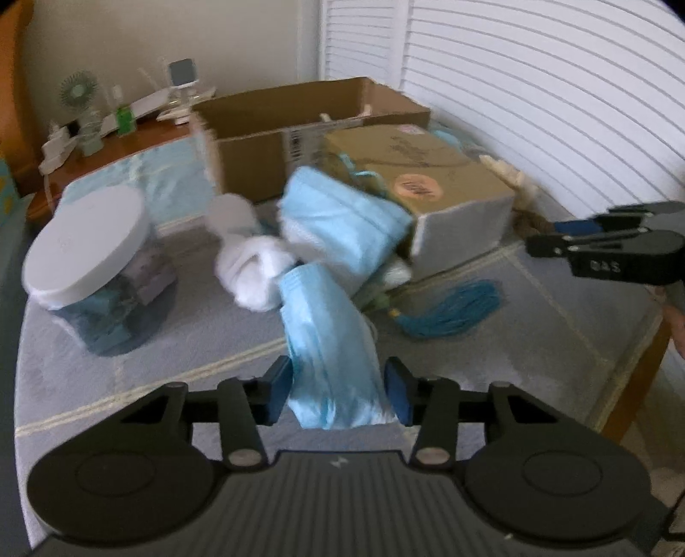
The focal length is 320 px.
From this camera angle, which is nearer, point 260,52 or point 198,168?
point 198,168

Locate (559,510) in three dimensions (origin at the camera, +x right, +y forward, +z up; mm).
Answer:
(40, 36, -40)

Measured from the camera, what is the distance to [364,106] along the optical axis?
378mm

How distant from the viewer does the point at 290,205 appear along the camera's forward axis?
202 millimetres

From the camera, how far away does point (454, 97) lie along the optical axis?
1.352 feet

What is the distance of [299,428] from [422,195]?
0.150m

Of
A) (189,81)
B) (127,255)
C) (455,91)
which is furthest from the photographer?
(189,81)

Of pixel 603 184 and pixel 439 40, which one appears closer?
pixel 603 184

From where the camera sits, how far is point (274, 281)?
0.590 ft

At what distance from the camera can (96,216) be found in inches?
6.11

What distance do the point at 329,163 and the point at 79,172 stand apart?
59.2cm

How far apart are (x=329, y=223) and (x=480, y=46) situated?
39.0cm

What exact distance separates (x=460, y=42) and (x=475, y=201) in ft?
1.193

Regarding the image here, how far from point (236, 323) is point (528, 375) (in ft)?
0.615

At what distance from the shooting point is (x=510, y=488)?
4.5 centimetres

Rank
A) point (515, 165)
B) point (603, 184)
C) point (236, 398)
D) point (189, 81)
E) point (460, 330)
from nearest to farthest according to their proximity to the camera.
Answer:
point (236, 398) → point (460, 330) → point (603, 184) → point (515, 165) → point (189, 81)

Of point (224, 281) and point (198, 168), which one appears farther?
point (198, 168)

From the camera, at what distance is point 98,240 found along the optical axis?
0.462ft

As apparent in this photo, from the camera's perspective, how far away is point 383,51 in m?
0.547

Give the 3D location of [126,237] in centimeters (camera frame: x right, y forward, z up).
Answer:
(-11.4, 14.3, 2.7)

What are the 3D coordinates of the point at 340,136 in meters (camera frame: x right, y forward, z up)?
(0.002, 0.239, 0.123)

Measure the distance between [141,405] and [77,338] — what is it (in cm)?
13.7

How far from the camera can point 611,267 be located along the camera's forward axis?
13.5 cm
